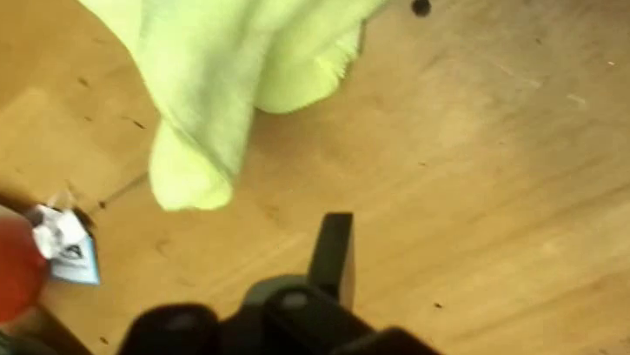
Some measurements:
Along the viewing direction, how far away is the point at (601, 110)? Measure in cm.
29.2 centimeters
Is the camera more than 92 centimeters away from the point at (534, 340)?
no
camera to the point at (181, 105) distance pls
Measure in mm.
247 millimeters
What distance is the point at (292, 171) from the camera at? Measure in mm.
359 millimeters
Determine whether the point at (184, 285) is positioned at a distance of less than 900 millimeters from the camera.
yes
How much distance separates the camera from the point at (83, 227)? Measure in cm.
41.8 centimeters
